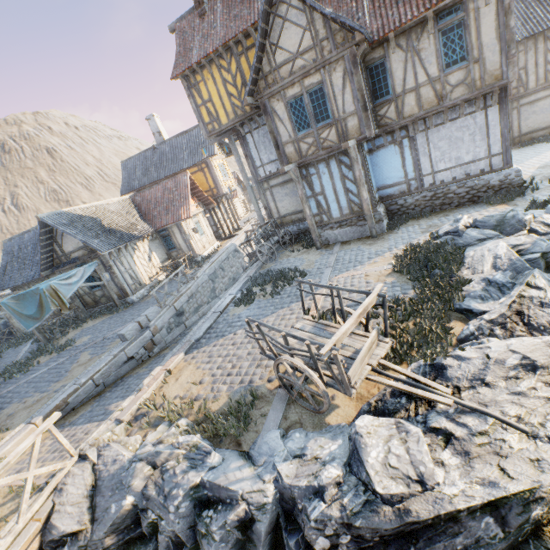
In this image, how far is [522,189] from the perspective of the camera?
10.8 meters

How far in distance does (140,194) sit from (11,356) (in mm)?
13197

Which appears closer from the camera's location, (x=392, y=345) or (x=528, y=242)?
(x=392, y=345)

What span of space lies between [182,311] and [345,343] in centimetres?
1102

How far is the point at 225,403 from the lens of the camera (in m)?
5.98

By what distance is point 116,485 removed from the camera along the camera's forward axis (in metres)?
4.85

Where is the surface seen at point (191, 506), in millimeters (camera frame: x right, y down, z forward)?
(-1312, 3625, 4305)

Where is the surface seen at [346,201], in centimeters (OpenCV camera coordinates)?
(323, -330, 1236)

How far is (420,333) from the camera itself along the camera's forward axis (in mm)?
5797

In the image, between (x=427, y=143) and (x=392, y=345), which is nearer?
(x=392, y=345)

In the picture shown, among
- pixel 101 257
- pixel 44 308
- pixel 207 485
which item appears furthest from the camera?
pixel 101 257

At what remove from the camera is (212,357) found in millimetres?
7910

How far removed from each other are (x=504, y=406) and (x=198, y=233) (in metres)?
21.1

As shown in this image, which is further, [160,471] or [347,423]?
[160,471]

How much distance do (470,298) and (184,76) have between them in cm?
1580

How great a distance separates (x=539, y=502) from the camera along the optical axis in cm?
280

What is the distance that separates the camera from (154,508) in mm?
4504

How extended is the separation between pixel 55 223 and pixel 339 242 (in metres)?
15.4

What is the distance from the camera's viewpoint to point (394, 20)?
9.66 meters

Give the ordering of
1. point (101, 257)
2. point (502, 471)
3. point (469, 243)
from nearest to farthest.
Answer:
point (502, 471) < point (469, 243) < point (101, 257)

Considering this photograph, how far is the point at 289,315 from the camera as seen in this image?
335 inches

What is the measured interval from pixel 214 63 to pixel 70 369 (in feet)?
49.3

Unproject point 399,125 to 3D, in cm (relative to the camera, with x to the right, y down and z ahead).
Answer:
(507, -609, 1123)
